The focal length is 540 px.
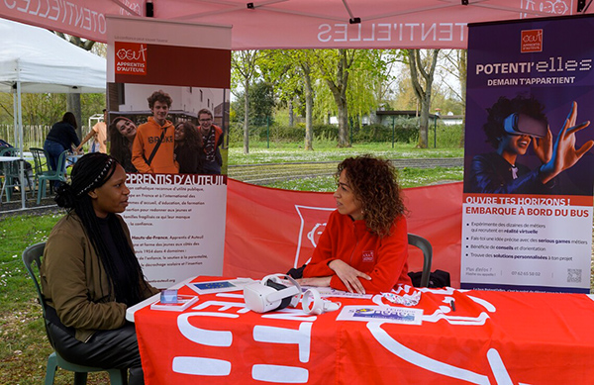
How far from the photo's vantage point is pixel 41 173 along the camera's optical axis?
9.52m

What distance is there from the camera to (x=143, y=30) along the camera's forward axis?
3852 mm

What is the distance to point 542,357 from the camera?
168 centimetres

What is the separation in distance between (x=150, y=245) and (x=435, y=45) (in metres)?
2.89

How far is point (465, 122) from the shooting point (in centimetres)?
362

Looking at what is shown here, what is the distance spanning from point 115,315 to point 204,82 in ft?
7.43

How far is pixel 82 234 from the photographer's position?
2.22 meters

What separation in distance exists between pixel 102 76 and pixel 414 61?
11609 mm

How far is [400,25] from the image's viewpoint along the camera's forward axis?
182 inches

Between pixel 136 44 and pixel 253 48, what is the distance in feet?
4.30

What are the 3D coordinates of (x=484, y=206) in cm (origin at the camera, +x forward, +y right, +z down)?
(362, 125, 9)

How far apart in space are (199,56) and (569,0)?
111 inches

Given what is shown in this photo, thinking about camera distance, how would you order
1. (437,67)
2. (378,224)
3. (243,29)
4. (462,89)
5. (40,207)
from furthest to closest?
(437,67) → (462,89) → (40,207) → (243,29) → (378,224)

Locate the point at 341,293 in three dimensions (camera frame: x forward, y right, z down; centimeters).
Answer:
(234, 19, 44)

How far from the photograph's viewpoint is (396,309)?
2045 millimetres

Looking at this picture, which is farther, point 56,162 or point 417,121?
point 417,121

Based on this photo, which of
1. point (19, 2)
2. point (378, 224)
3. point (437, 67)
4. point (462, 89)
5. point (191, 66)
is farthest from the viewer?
point (437, 67)

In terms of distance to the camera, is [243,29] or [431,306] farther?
[243,29]

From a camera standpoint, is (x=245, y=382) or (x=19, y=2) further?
(x=19, y=2)

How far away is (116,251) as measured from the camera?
2.41 meters

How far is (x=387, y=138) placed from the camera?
2258 centimetres

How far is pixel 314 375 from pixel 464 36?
3.61m

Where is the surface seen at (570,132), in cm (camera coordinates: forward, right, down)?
(351, 177, -39)
